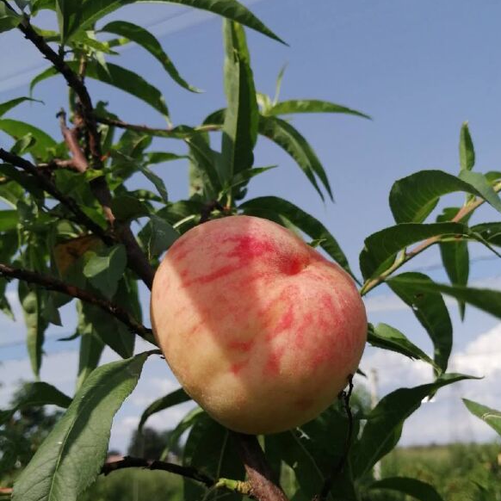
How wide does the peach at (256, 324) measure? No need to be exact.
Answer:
The width across the peach at (256, 324) works out to 8 cm.
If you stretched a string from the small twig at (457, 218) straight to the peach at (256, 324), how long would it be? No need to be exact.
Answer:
The estimated distance from the peach at (256, 324) to the small twig at (457, 218) is 13 cm.
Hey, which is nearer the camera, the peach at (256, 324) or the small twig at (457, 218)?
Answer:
Between the small twig at (457, 218) and the peach at (256, 324), the nearer to the camera turns out to be the peach.
